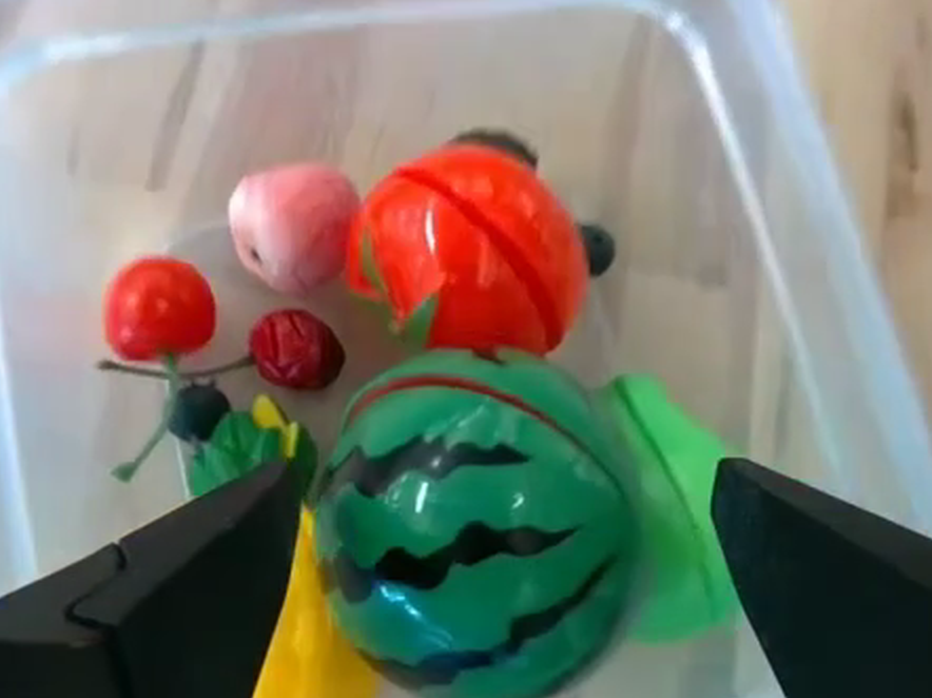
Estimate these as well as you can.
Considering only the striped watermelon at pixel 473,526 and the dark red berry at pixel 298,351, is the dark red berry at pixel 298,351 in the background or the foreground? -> the background
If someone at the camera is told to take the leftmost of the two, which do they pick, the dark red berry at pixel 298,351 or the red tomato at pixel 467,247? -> the dark red berry
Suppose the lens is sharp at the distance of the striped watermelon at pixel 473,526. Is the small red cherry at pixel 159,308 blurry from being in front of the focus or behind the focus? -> behind the focus
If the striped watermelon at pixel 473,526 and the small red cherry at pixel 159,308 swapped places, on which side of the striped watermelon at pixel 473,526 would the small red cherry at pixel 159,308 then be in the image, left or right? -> right
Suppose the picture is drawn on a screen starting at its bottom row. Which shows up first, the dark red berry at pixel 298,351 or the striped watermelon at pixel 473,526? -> the striped watermelon
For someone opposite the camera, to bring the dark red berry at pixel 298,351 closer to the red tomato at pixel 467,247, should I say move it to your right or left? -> left
